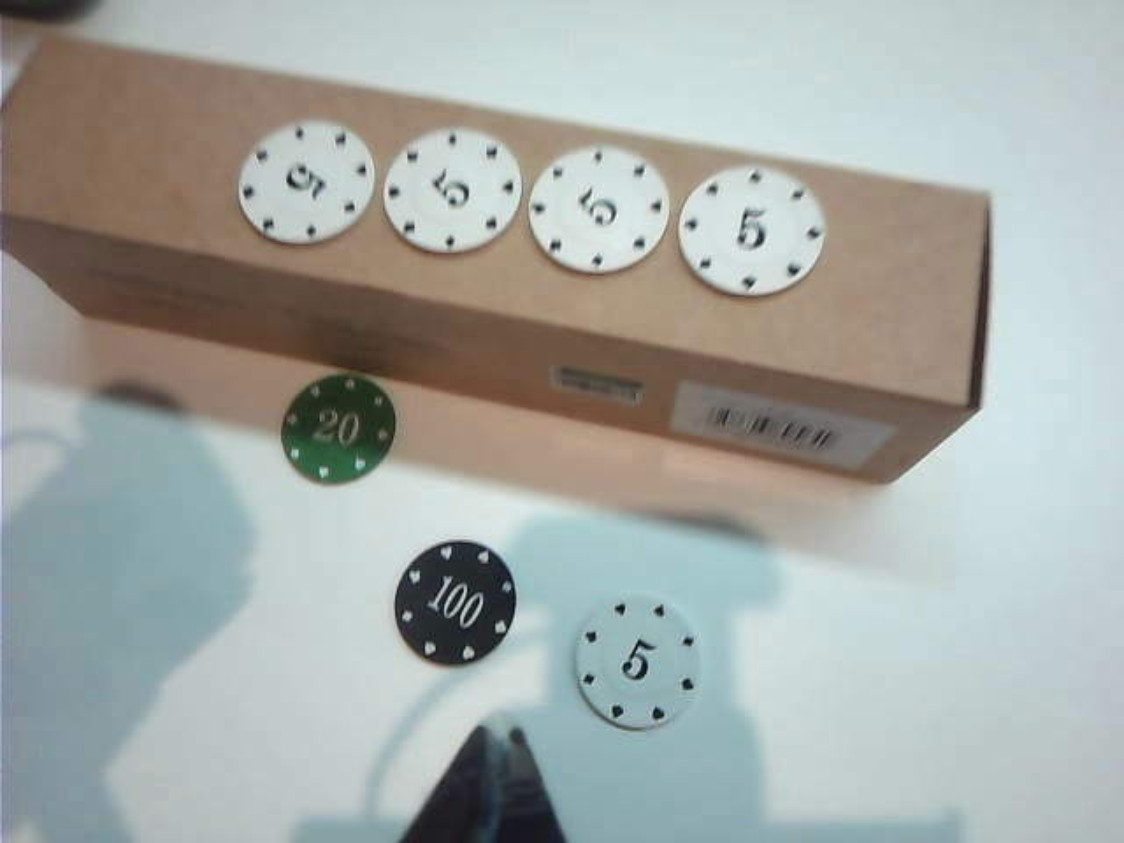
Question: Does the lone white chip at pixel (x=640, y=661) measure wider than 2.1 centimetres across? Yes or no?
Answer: yes

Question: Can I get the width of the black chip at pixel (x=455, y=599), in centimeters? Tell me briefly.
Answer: 3.9 centimetres or so.

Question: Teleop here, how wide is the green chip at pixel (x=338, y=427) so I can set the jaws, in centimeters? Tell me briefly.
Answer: The green chip at pixel (x=338, y=427): about 3.9 centimetres.

